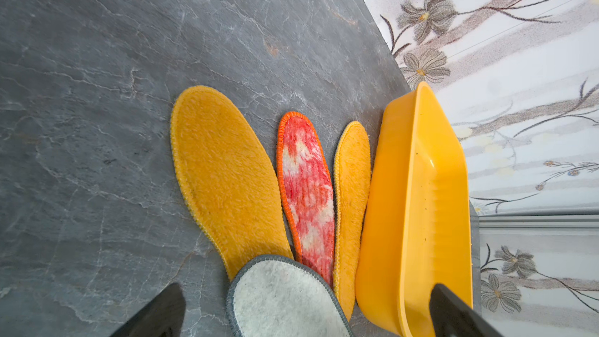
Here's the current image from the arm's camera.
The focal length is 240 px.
Q1. If they were matching objects, which would take up fewer pixels in this wrist-camera shot, the felt insole near 223,165 or the fuzzy orange-yellow insole near 352,157?
A1. the fuzzy orange-yellow insole

Q2. Would light from a torch held at the fuzzy orange-yellow insole near 352,157 have to travel left or right across the picture to reach the felt insole near 223,165?
A2. left

Q3. Nudging the felt insole near 223,165 sideways with fingers on its left side in the camera's view: away from the gripper or toward the gripper?
A3. toward the gripper

Q4. Advising a photographer using on-camera flash on two matching objects: which risks being underexposed, the fuzzy orange-yellow insole near 352,157 or the felt insole near 223,165?
A4. the fuzzy orange-yellow insole

